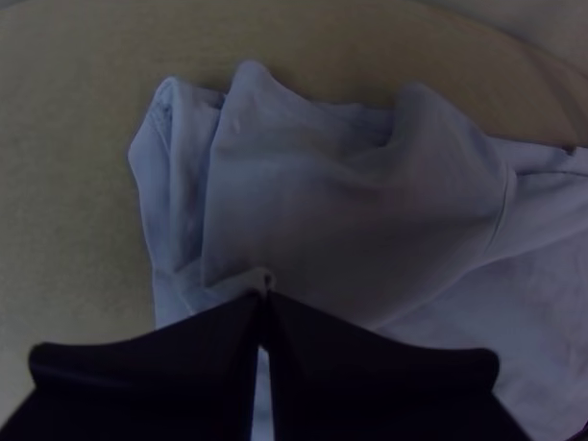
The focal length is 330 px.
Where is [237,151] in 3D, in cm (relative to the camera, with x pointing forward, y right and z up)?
(15.0, -2.6, 3.2)

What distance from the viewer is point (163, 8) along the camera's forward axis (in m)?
0.216

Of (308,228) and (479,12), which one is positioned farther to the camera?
(479,12)

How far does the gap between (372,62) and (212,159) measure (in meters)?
0.168

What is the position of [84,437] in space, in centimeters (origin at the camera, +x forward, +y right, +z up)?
(2.9, -2.6, -2.8)

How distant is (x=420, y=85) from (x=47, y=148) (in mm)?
232

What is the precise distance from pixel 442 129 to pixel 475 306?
0.108 m

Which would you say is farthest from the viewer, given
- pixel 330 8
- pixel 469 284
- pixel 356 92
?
pixel 330 8

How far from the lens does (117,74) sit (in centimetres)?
18.0

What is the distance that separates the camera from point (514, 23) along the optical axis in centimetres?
36.8

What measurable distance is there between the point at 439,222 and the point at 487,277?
0.056 m

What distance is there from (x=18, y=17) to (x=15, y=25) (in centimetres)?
1.5

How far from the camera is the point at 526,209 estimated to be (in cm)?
19.2

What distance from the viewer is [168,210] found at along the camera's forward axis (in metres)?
0.143

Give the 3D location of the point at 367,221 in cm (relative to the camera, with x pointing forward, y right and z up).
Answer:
(16.1, 3.6, -0.1)

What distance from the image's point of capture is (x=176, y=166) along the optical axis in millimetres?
143

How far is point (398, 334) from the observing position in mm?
158

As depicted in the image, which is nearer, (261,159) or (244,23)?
(261,159)

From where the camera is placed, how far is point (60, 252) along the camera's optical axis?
0.433 ft

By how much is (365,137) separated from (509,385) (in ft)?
0.606

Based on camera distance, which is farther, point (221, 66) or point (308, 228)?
point (221, 66)

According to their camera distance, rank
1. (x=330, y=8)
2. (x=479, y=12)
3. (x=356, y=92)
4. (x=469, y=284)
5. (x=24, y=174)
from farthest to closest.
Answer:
1. (x=479, y=12)
2. (x=330, y=8)
3. (x=356, y=92)
4. (x=469, y=284)
5. (x=24, y=174)

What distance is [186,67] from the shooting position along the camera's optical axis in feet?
0.633
